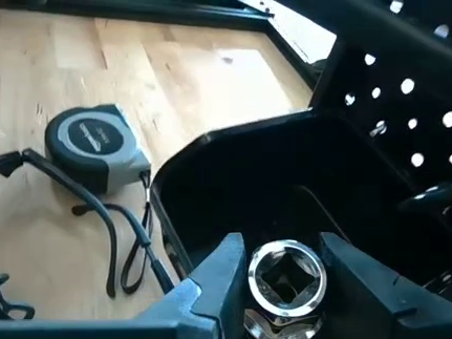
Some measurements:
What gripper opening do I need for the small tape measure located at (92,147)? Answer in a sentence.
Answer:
The span of the small tape measure located at (92,147) from edge to edge is 55mm.
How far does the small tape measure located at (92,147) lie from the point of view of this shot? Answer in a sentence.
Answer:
The small tape measure located at (92,147) has a depth from the camera of 217mm.
